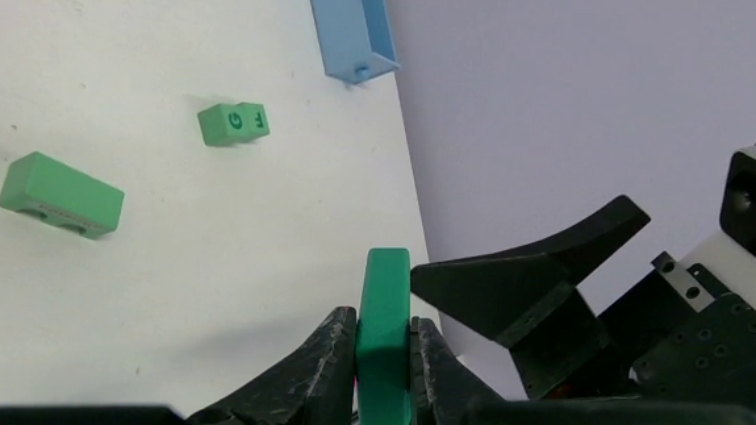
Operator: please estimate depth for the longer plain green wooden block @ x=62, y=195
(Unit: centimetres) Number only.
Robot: 31.3
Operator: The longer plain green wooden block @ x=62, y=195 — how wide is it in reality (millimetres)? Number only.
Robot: 41
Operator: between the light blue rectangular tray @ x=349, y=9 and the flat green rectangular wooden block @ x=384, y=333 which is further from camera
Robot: light blue rectangular tray
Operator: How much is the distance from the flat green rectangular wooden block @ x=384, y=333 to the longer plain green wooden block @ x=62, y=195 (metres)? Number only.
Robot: 0.270
